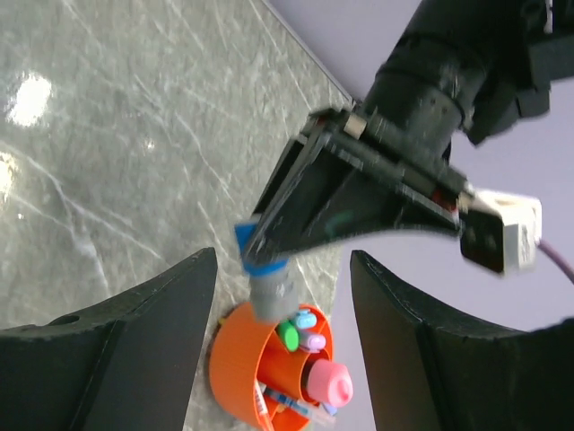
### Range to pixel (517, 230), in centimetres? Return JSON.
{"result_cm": 21.0}

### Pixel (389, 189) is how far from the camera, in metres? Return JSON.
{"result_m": 0.197}

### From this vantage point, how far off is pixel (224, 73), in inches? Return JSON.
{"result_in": 17.7}

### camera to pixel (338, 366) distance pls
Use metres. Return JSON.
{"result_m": 0.375}

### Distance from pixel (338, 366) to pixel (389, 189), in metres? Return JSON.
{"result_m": 0.252}

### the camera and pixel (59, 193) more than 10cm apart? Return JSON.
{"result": true}

